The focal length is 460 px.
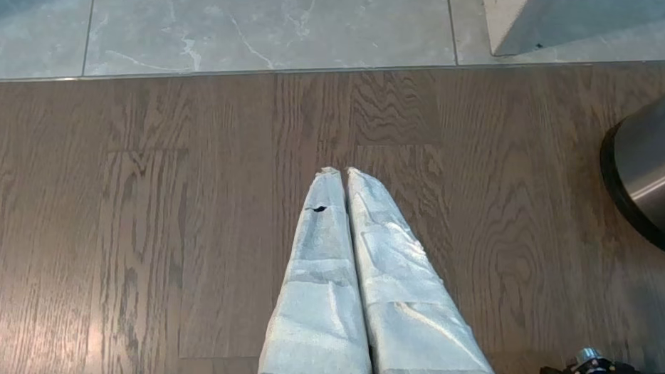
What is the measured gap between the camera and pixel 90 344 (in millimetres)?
595

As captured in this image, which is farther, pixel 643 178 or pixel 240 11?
pixel 240 11

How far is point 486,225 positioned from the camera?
681 millimetres

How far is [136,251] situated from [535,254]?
568 mm

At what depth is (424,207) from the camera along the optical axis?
685 mm

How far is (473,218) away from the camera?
0.68m

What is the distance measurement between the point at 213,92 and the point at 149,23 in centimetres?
17.7

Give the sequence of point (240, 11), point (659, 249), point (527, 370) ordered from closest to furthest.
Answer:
point (527, 370), point (659, 249), point (240, 11)

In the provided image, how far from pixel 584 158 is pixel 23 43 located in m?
0.91

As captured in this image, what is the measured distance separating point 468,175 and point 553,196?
12.7 cm

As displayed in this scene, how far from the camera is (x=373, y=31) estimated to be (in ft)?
2.56

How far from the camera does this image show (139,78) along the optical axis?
0.73 metres

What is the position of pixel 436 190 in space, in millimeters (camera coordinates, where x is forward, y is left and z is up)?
(695, -151, -6)

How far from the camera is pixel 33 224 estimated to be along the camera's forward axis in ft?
2.12

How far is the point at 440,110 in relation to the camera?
738mm

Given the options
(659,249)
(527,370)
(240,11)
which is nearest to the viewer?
(527,370)

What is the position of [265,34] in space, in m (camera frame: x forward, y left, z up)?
(0.770, 0.113, 0.251)

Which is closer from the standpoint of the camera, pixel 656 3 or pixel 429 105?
pixel 429 105

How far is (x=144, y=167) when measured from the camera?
2.241 feet

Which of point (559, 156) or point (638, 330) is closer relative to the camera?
point (638, 330)

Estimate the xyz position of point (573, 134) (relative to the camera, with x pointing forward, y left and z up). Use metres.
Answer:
(0.734, -0.366, 0.079)

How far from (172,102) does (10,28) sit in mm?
320

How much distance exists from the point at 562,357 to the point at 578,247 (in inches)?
6.14
